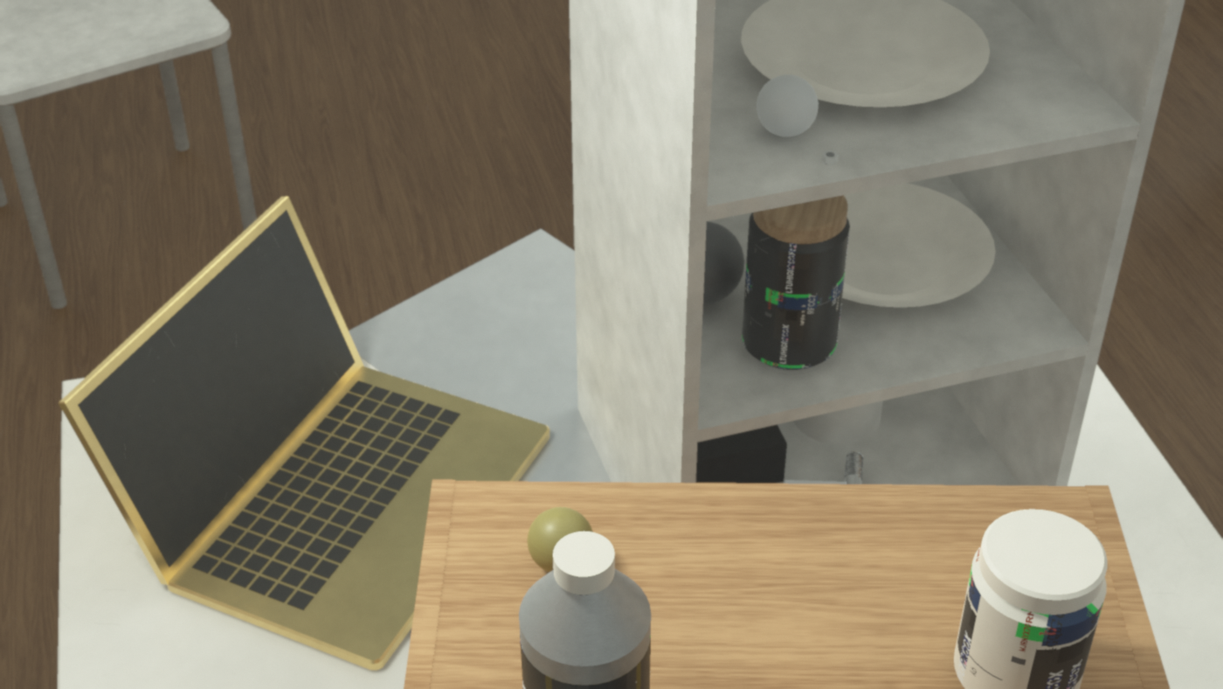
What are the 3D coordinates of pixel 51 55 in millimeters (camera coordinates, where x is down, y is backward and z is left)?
(-494, -2851, 958)

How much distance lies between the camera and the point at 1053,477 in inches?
55.40

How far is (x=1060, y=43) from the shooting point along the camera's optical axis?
4.130ft

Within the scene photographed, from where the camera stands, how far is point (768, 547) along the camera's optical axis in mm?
1013

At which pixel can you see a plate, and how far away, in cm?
(913, 247), 139.8 cm

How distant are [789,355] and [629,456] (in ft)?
0.67

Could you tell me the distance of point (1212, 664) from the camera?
1.33 meters

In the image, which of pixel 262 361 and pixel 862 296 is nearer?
pixel 862 296

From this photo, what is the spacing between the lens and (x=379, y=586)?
1384mm

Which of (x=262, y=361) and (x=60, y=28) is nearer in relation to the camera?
(x=262, y=361)

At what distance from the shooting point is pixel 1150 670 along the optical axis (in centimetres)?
94.0

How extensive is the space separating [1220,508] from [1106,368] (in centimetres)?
35.8

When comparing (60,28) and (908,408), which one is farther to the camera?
(60,28)

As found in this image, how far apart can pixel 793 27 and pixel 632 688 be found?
609 mm

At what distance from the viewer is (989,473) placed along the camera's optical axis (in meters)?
1.48

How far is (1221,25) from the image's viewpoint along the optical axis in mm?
3848

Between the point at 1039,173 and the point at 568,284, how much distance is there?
0.55 metres

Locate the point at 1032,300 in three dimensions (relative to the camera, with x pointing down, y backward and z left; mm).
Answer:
(-36, -1350, -342)
